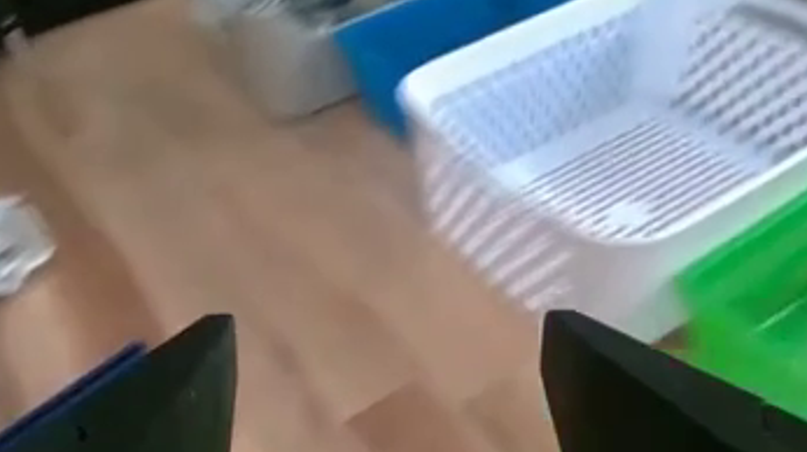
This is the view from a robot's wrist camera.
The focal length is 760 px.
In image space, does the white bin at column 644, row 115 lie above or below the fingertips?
above
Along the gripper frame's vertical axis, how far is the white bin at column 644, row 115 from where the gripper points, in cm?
down: 4.9
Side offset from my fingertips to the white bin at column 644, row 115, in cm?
right: 17.5
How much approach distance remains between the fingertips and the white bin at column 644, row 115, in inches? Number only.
13.5
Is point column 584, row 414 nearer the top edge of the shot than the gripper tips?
no
